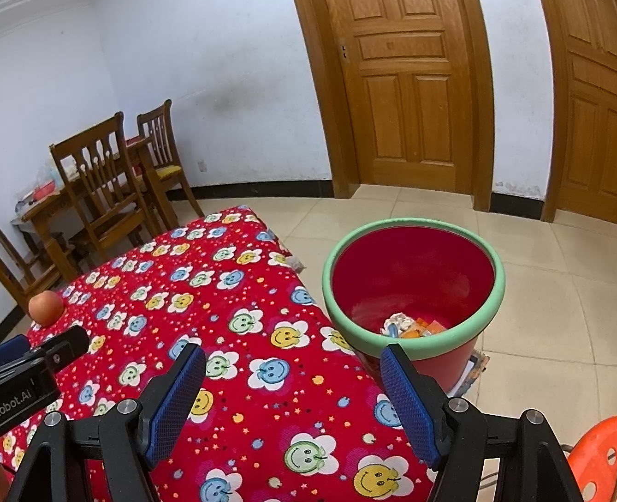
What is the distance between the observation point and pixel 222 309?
1.022 ft

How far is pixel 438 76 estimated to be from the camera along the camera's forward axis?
4.227 feet

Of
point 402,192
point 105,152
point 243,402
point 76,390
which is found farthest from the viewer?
point 402,192

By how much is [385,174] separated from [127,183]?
5.113 ft

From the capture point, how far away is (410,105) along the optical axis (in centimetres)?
147.8

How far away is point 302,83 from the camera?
1.472 meters

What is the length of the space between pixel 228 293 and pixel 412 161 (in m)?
1.674

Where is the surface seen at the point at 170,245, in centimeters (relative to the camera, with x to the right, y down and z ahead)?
(-25.7, -1.3, 48.9)

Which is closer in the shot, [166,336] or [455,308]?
[166,336]

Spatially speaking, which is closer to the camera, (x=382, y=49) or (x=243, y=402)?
(x=243, y=402)

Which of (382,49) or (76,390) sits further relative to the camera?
(382,49)

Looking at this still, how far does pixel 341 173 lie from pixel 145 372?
164.2 cm

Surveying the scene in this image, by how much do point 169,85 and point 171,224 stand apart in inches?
47.99

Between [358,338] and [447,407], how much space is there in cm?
23.4

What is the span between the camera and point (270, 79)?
152.4cm

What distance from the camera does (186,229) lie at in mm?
533

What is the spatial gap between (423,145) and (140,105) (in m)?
2.342

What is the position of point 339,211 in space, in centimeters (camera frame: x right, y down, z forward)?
(18.2, -23.3, 167.6)

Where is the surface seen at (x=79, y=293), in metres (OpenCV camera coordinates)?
(-0.453, 0.076, 0.427)

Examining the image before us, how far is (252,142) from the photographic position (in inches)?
73.16

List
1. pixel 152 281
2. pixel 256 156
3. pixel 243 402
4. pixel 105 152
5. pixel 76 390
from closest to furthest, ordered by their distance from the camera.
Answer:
pixel 243 402 < pixel 76 390 < pixel 152 281 < pixel 105 152 < pixel 256 156

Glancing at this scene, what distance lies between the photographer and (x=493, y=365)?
2.289 ft

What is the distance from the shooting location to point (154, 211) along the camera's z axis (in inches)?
63.09
